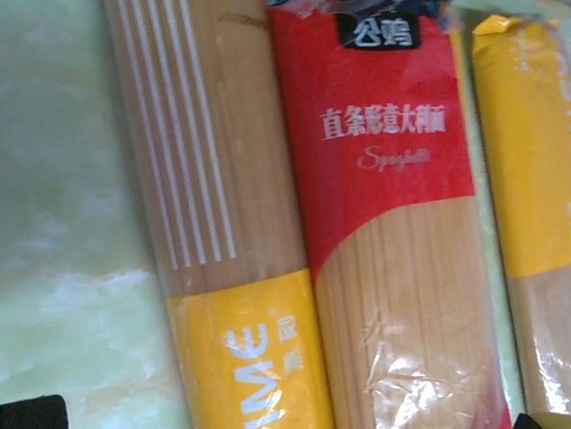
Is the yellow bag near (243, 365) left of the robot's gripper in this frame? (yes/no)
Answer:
yes
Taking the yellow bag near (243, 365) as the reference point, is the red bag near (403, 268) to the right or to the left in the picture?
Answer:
right
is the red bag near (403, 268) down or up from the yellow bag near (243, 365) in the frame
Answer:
up
